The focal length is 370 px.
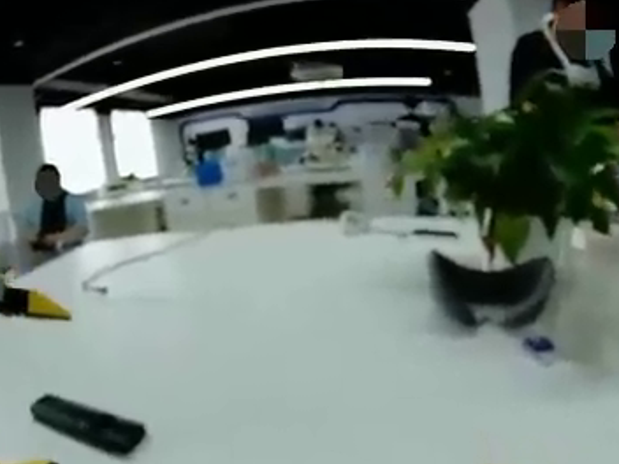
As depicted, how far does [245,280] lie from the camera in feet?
2.20

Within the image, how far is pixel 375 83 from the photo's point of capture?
509.1 centimetres

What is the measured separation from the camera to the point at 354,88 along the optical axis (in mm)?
5199

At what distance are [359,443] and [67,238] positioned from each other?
2.45m

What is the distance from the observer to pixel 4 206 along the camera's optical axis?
9.531ft

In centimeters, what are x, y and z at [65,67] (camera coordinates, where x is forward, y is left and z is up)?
(322.2, 258.8, 198.2)

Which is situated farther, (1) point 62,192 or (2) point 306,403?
(1) point 62,192

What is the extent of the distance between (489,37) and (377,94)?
8.024ft

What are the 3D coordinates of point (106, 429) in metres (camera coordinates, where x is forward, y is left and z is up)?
(0.257, 0.177, -0.171)

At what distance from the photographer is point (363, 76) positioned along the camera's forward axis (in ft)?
16.66

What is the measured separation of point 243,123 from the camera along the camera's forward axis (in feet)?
17.52

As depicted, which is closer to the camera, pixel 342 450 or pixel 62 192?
pixel 342 450

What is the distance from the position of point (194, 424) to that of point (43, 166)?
243.3cm

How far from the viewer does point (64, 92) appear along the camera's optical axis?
4.01m

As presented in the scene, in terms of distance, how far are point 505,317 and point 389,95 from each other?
5.27m

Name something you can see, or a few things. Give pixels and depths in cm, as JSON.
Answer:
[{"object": "remote", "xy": [88, 424], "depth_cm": 26.1}]

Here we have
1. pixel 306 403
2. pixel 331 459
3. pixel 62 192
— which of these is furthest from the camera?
pixel 62 192

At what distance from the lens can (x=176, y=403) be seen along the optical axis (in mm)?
323
